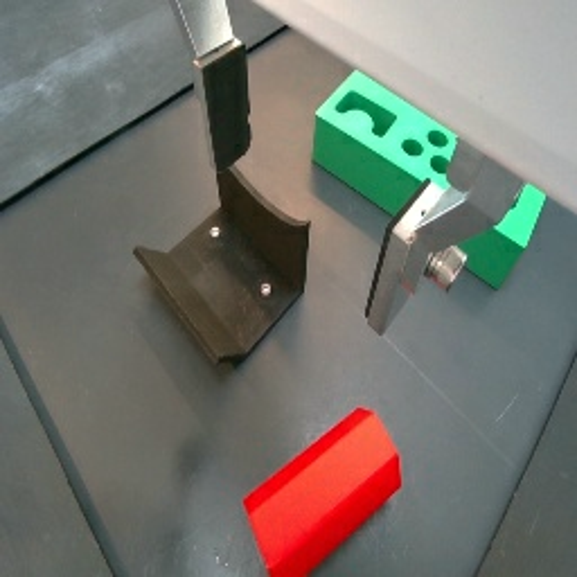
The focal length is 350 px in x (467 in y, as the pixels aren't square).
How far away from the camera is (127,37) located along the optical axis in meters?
0.443

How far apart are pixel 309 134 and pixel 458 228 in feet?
1.228

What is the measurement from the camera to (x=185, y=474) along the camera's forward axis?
0.885 ft

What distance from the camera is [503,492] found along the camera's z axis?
0.265 m

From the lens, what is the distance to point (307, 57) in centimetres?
52.8

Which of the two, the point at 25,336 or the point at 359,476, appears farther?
the point at 25,336

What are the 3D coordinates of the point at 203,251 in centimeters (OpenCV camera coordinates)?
(-7.9, -2.8, 35.6)

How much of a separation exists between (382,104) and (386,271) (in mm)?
317

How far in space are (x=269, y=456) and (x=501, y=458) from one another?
184 mm

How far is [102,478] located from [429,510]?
0.814 feet

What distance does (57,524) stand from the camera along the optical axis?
23.4 cm

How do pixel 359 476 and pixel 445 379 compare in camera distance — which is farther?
pixel 445 379

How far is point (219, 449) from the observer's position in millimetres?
278

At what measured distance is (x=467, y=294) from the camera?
1.131 ft

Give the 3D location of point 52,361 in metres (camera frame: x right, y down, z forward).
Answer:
(-0.203, 0.049, 0.309)

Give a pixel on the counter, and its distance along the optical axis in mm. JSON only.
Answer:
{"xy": [118, 397], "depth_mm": 296}

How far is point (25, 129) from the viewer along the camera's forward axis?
0.392m
